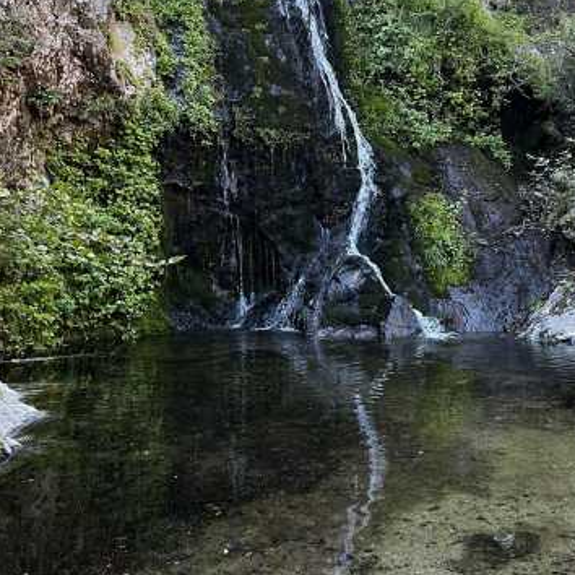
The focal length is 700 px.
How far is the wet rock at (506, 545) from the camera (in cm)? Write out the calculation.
Edges: (465, 550), (539, 545)
True size ≈ 33.0 cm
Size in pixels = √((539 - 465)² + (550 - 545)²) = 74 px
Distance = focal length × true size / size in pixels = 700 × 33.0 / 74 = 312.2 cm
